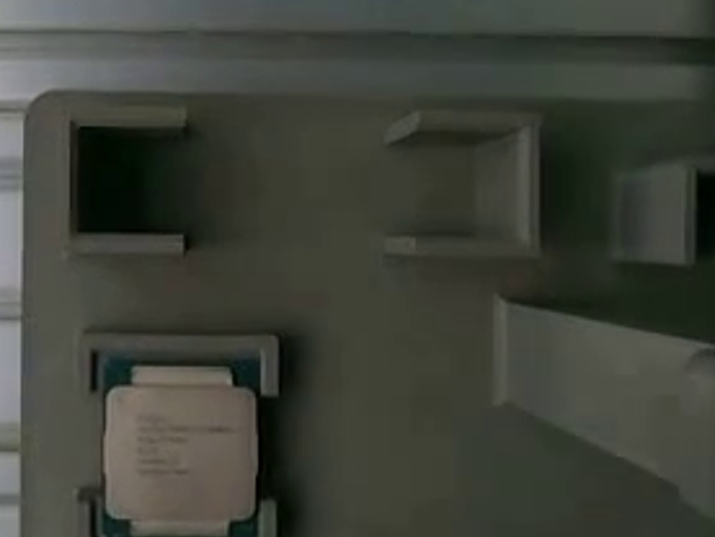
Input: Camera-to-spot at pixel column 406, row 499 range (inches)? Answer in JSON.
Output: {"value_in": 12.4}
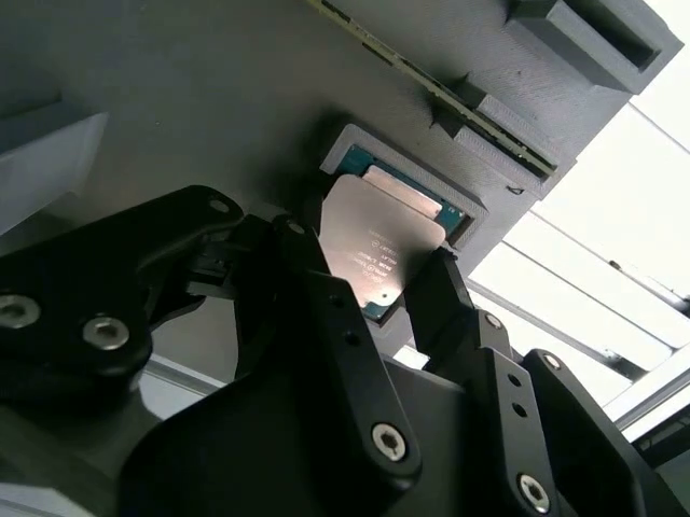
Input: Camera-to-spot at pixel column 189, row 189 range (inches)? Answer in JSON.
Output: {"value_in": 4.1}
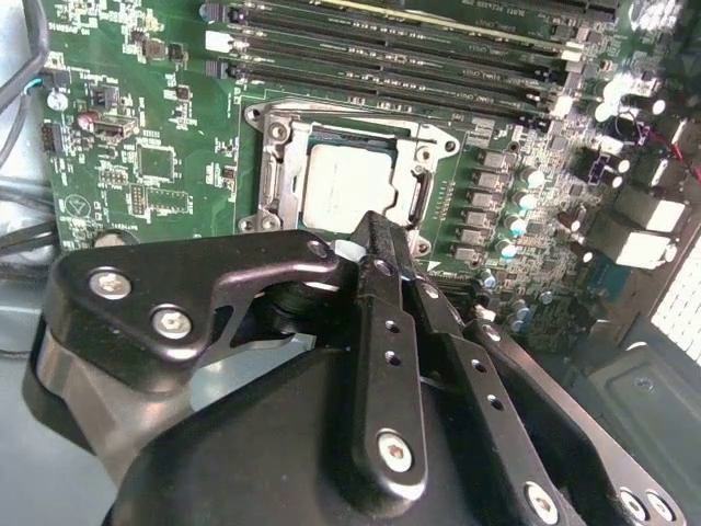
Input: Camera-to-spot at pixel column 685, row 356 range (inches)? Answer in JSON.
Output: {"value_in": 7.9}
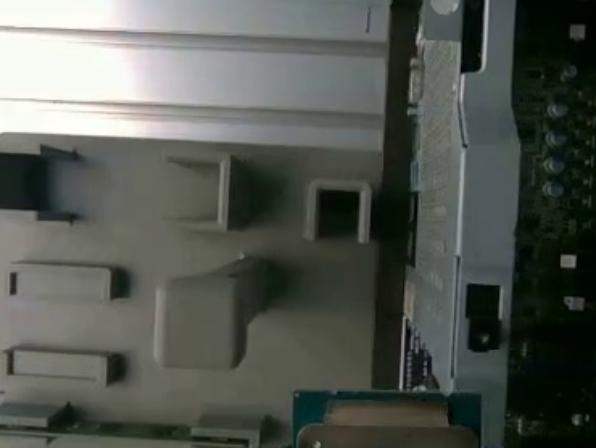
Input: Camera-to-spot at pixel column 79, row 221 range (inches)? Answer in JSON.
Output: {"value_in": 14.1}
